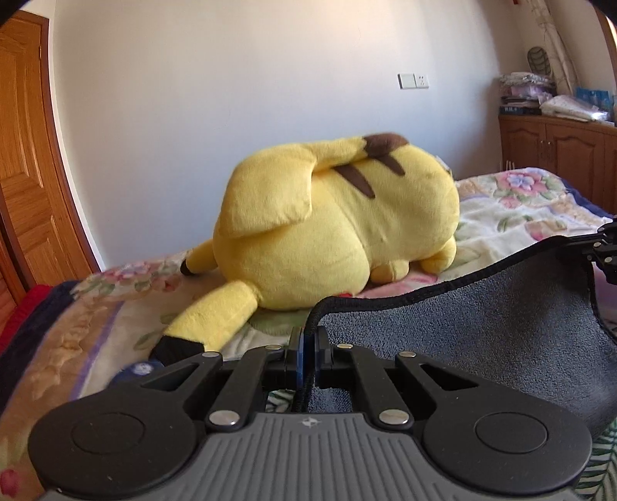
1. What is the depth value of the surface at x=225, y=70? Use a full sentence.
The surface at x=225, y=70 sits 108.3 centimetres from the camera.
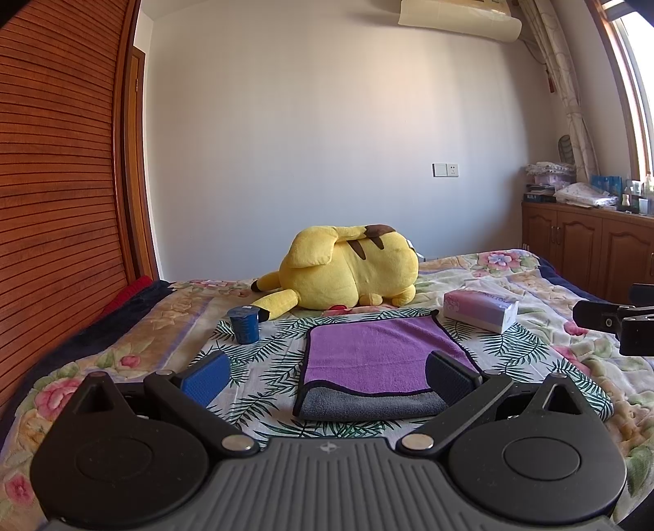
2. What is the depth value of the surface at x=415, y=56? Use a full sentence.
The surface at x=415, y=56 sits 151.3 centimetres from the camera.
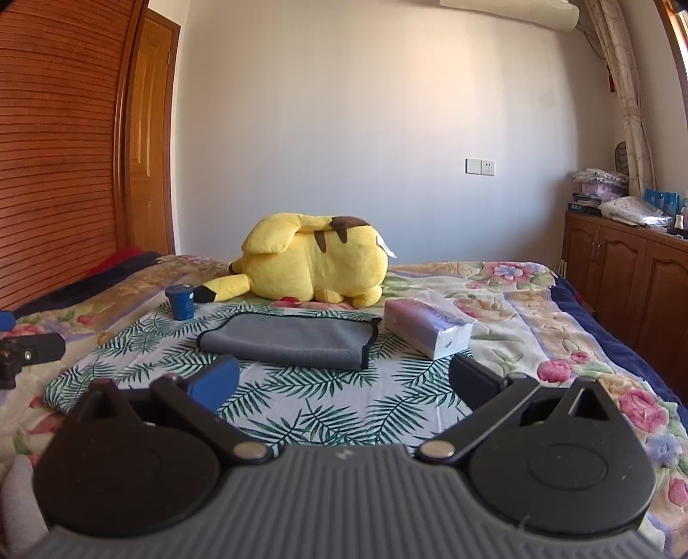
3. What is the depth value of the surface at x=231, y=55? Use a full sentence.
The surface at x=231, y=55 sits 157.3 centimetres from the camera.
